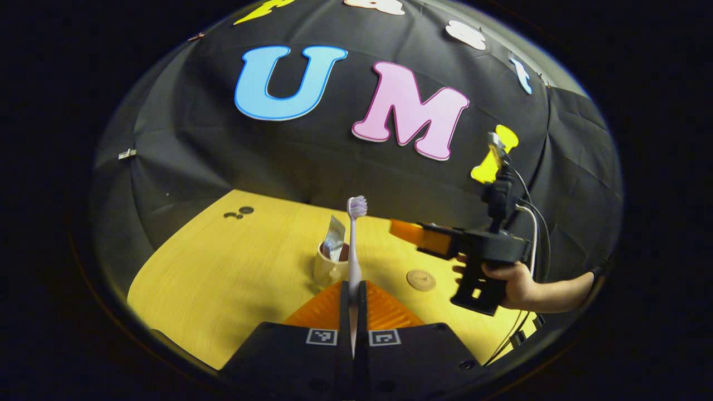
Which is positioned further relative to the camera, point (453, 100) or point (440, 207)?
point (440, 207)

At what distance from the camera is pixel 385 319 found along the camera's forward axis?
0.267 ft

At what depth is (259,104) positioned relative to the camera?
0.354m

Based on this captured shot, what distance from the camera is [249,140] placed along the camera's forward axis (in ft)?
1.372

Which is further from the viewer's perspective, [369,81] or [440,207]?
[440,207]

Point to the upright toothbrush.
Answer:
(354, 245)

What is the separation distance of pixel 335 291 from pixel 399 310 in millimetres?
51

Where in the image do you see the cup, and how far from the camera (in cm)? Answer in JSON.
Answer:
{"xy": [328, 269], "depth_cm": 27.4}

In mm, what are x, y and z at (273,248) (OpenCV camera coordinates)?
(-196, 123, 383)

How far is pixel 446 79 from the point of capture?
1.147 ft

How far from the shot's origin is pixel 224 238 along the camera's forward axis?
1.147 ft

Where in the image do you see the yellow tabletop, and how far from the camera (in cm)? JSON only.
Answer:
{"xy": [223, 278], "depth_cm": 24.7}

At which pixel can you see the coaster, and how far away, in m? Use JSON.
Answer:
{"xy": [420, 280], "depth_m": 0.398}

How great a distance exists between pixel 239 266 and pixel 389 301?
1.103ft

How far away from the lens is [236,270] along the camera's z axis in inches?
11.09

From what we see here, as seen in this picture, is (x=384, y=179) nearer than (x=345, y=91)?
No

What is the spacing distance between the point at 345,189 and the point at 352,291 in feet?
1.512

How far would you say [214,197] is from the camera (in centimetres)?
48.1

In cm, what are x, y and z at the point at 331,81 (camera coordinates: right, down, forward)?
(-6.3, -35.5, 35.4)

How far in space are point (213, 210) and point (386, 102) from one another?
0.617 meters

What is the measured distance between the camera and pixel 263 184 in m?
0.536
